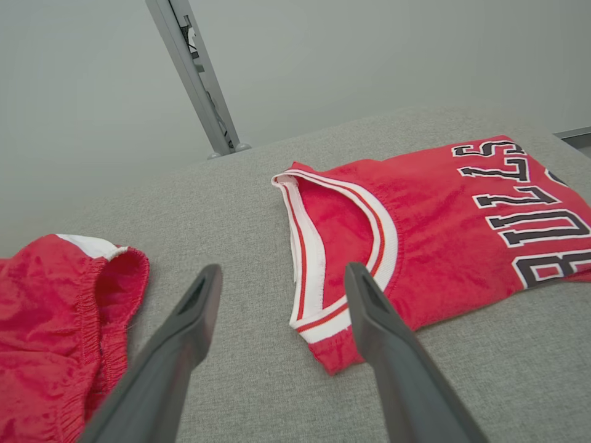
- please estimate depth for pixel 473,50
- 639 mm
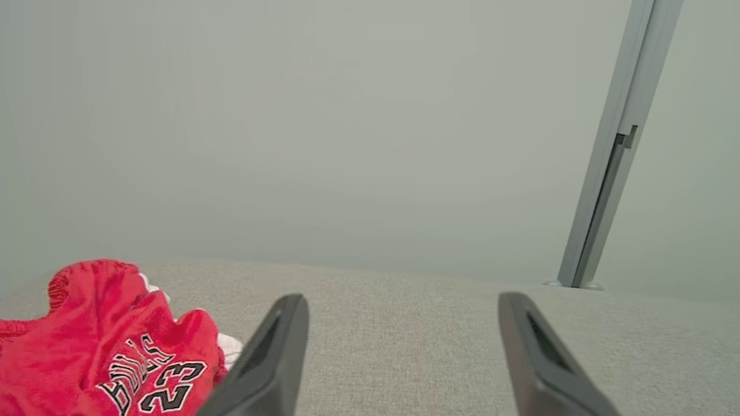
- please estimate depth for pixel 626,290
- 772 mm
